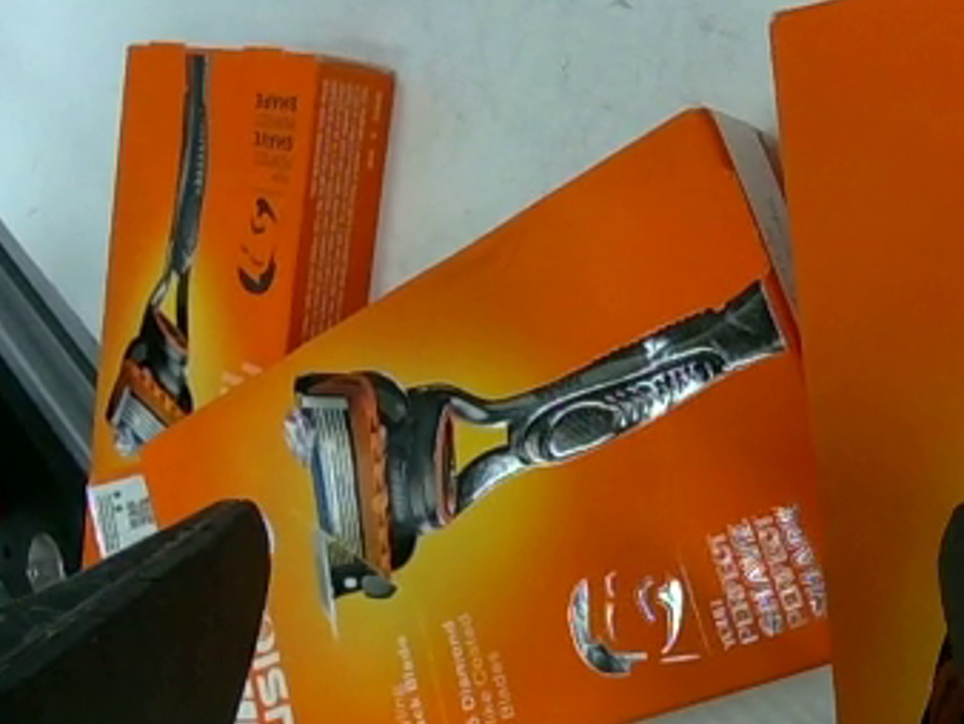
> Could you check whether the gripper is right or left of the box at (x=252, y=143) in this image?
Right
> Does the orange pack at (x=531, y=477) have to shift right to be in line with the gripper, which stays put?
Yep
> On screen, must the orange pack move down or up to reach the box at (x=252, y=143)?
Up
